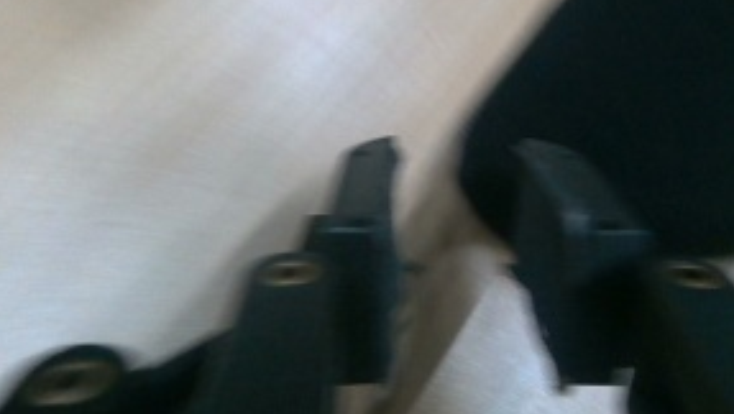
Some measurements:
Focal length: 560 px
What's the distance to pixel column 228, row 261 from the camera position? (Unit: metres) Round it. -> Approx. 0.12 m.
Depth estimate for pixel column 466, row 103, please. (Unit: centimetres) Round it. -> Approx. 14 cm.
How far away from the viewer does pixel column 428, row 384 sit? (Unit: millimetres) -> Approx. 114 mm.
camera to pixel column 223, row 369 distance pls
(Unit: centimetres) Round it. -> Approx. 6 cm.
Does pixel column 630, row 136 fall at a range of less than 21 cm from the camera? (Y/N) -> Y.
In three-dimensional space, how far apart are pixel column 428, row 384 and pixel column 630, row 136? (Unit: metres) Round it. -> Approx. 0.08 m.
